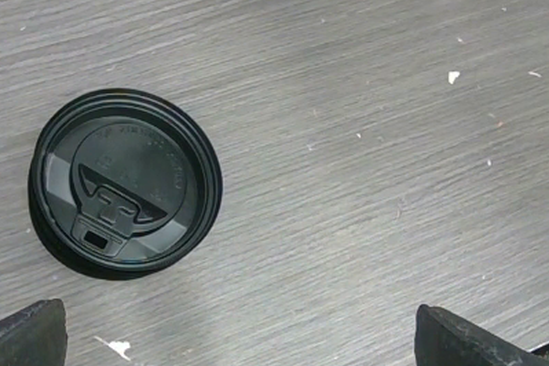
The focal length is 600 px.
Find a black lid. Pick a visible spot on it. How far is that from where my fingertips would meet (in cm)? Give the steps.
Where the fingertips would meet: at (239, 315), depth ≈ 14.9 cm
Black lid: at (125, 171), depth ≈ 30.1 cm
Ahead = object depth - fingertip depth = 30.1 - 14.9 = 15.2 cm
Right of the fingertips ≈ -6.0 cm
Down from the fingertips ≈ -5.5 cm
Straight-line distance = √(ahead² + right² + down²) = √(15.2² + (-6.0)² + (-5.5)²) = 17.2 cm
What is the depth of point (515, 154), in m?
0.408
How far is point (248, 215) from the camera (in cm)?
36.2
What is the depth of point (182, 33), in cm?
36.4
